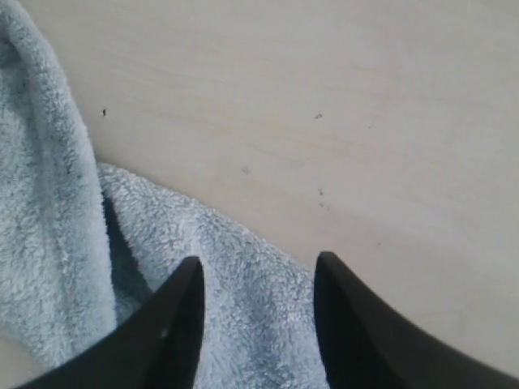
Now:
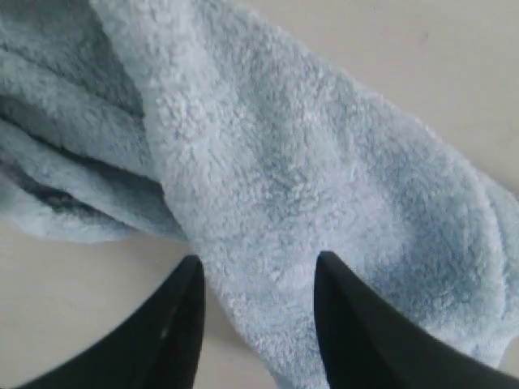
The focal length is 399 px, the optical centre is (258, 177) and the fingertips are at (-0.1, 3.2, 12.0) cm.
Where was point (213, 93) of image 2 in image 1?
[215, 301]
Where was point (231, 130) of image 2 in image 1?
[229, 332]
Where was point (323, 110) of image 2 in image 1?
[303, 311]
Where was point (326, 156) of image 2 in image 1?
[308, 353]
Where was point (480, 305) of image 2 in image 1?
out of view
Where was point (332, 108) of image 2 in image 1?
[310, 308]
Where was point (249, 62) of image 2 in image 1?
[242, 271]
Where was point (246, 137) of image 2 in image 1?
[241, 337]
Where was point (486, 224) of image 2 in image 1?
out of view
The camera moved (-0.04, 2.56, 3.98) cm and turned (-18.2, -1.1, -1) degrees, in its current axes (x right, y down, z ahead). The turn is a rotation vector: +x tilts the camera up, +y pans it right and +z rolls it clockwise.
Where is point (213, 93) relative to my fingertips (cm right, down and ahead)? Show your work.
Match in image 1: (215, 301)
Lens distortion: small
With the camera's turn undone = (215, 301) rotated by (18.2, 1.1, 1) degrees = (224, 170)
Parallax in y = 170 - 93 = 77 px
Pixels from centre = 170 - 177 = -7 px
Depth = (focal length · move down - pixels from centre · move ahead) / parallax = (399 · 2.56 - (-7) · 3.98) / 77 = (1021.44 - (-27.86)) / 77 = 1049.3 / 77 = 13.6 cm
Right of the camera = (x - centre x) · depth / focal length = (213 - 258) · 13.6 / 399 = -1.5 cm
Down from the camera = (y - centre y) · depth / focal length = (93 - 177) · 13.6 / 399 = -2.9 cm
Offset = (right, down, depth) - fingertips = (-1.5, -2.9, 13.6) - (-0.1, 3.2, 12.0) = (-1.4, -6.1, 1.6) cm
Is that point where the fingertips would close? no
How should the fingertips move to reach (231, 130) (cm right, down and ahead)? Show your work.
Match in image 1: (229, 332)
Lens distortion: small
With the camera's turn undone = (229, 332) rotated by (18.2, 1.1, 1) degrees = (237, 198)
Parallax in y = 198 - 130 = 68 px
Pixels from centre = 198 - 177 = 21 px
Depth = (focal length · move down - pixels from centre · move ahead) / parallax = (399 · 2.56 - 21 · 3.98) / 68 = (1021.44 - 83.58) / 68 = 937.86 / 68 = 13.8 cm
Right of the camera = (x - centre x) · depth / focal length = (231 - 258) · 13.8 / 399 = -0.9 cm
Down from the camera = (y - centre y) · depth / focal length = (130 - 177) · 13.8 / 399 = -1.6 cm
Offset = (right, down, depth) - fingertips = (-0.9, -1.6, 13.8) - (-0.1, 3.2, 12.0) = (-0.8, -4.8, 1.8) cm
Is that point where the fingertips would close? no
